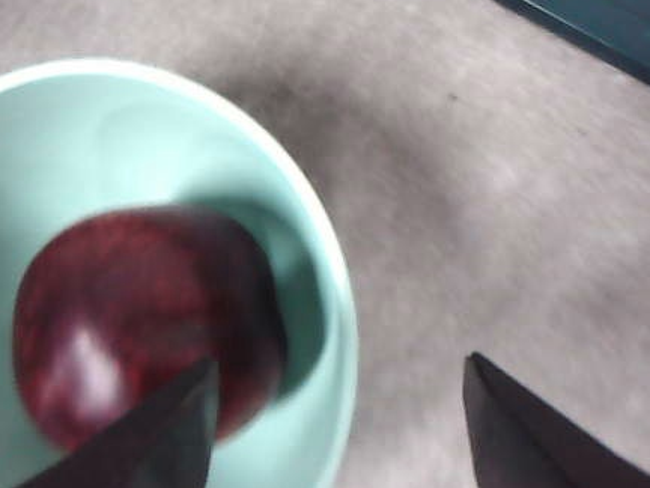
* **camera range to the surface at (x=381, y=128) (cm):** 18.6
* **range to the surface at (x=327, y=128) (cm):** 19.0
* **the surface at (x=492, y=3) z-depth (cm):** 18.1
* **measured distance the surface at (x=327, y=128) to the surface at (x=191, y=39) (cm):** 5.0
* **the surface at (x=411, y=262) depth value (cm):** 18.3
